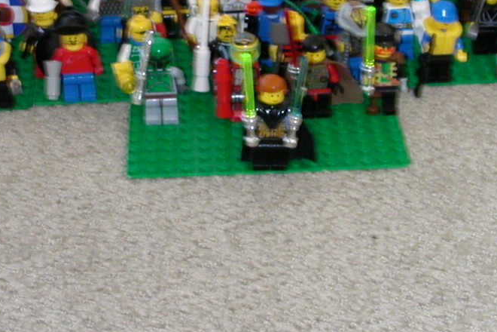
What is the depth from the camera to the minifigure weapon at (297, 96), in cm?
52.1
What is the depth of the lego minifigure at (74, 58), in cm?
57.8
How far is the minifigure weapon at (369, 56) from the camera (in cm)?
54.9
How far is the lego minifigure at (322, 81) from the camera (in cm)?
56.6
